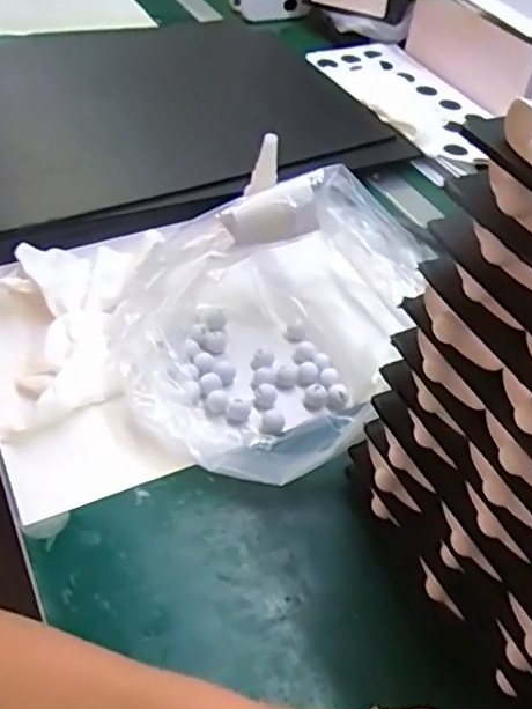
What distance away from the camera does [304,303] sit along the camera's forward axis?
1.879ft

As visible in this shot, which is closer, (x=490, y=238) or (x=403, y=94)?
(x=490, y=238)

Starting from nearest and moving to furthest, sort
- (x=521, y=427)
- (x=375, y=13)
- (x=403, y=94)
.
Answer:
(x=521, y=427) → (x=403, y=94) → (x=375, y=13)

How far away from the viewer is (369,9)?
0.975 m

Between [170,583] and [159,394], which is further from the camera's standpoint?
[159,394]

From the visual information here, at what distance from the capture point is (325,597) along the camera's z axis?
16.47 inches

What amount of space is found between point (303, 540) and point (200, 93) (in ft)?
2.274

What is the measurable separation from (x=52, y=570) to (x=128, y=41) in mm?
812

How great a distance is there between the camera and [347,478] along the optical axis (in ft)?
1.569

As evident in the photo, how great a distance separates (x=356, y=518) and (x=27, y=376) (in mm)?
256

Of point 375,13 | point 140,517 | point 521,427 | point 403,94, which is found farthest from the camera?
point 375,13

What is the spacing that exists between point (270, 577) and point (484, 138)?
283mm

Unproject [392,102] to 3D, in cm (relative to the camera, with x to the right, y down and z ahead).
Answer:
(16.0, -31.9, 83.2)

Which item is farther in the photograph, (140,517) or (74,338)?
(74,338)

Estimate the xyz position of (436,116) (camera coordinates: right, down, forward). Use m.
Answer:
(0.215, -0.300, 0.828)

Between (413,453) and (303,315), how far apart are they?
0.202 m

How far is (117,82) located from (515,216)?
80.8 centimetres

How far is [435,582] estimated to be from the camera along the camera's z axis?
409mm

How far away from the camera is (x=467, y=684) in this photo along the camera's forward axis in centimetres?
38.0

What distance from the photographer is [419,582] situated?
41.2cm

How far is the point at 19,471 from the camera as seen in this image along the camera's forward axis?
47.4 centimetres

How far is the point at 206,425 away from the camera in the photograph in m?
0.494

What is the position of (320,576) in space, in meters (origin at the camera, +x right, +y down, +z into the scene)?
(0.035, 0.140, 0.429)
